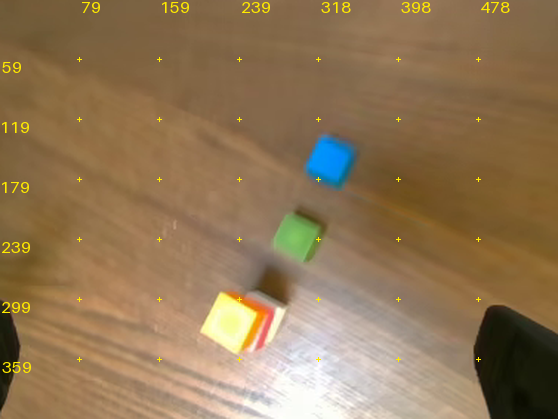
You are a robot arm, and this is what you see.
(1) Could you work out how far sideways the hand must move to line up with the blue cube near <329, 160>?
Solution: 59 mm right or so.
